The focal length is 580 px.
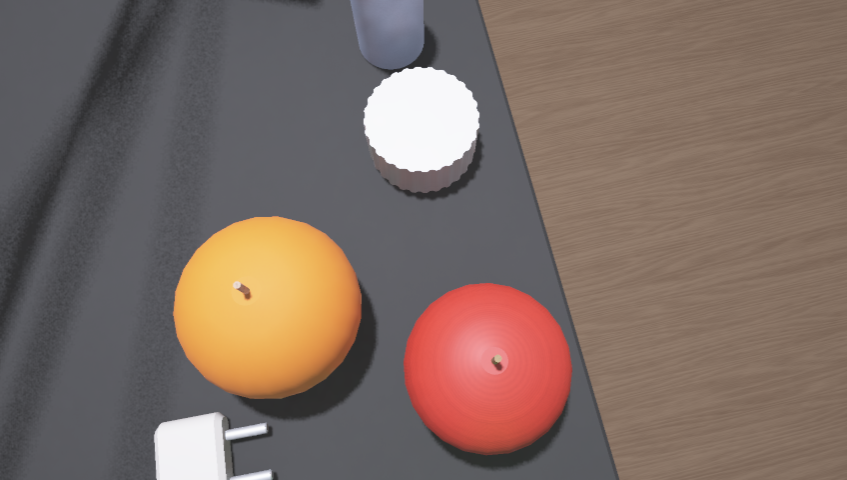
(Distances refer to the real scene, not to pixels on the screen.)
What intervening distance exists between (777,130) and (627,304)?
439mm

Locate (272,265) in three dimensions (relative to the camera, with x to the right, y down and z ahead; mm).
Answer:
(-54, 9, 208)

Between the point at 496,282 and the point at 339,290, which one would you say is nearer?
the point at 339,290

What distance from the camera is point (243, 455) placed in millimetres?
253

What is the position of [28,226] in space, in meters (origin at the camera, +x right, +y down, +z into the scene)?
(-0.191, -0.007, 0.282)

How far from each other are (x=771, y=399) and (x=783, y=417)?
0.03 m

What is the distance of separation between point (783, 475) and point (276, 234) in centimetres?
99.3

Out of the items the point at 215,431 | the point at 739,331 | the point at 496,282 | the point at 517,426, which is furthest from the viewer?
the point at 739,331

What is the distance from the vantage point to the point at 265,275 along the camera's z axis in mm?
206

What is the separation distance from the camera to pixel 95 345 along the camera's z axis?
26.6cm

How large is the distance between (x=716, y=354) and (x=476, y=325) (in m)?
0.89

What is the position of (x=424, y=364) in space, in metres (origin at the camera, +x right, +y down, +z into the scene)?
(0.001, 0.045, 0.211)

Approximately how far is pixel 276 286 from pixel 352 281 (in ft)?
0.11

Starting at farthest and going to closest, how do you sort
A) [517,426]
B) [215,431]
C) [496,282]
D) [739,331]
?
[739,331] > [496,282] > [215,431] > [517,426]

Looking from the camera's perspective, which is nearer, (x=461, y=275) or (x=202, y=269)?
(x=202, y=269)

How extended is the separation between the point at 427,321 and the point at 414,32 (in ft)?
0.47

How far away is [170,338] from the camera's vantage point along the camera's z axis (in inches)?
10.50

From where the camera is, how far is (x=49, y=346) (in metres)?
0.27

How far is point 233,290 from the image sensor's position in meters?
0.20

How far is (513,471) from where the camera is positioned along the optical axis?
0.818ft

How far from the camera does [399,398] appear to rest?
25.8 cm

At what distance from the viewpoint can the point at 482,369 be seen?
20.2 centimetres

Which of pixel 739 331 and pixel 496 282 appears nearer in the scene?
pixel 496 282
